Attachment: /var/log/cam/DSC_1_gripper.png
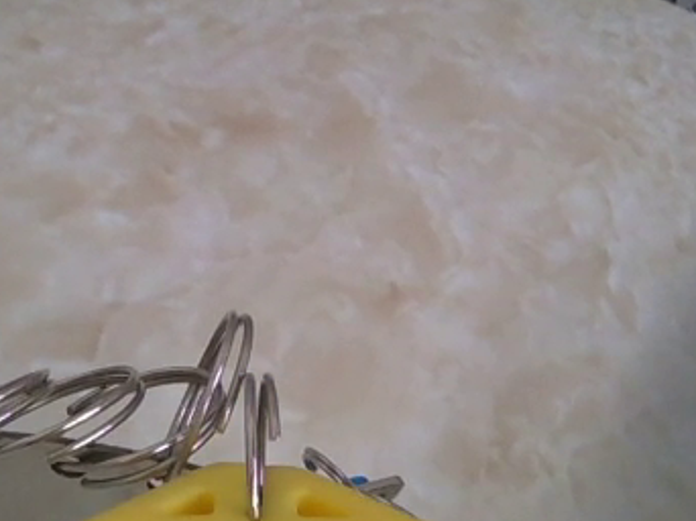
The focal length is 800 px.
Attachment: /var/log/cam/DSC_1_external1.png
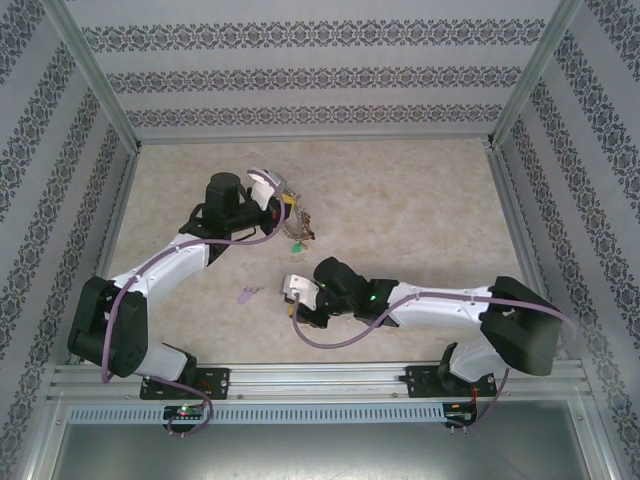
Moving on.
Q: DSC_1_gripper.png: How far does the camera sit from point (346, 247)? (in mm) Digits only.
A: 398
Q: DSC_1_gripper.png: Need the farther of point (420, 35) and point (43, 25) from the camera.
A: point (420, 35)
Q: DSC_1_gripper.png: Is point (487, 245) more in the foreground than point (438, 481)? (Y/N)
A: N
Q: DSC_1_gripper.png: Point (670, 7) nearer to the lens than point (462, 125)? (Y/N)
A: N
